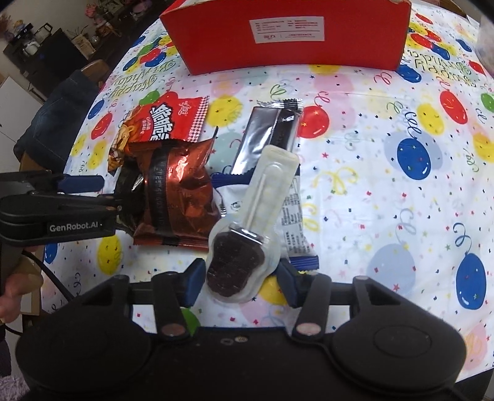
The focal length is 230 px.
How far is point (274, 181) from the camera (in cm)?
14.8
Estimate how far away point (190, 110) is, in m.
0.23
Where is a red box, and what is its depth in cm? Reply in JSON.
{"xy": [215, 35], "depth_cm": 21.1}
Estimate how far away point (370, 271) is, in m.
0.15
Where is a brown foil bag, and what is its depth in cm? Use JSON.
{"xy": [181, 215], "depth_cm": 16.5}
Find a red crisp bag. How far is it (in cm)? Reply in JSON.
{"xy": [172, 117], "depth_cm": 22.5}
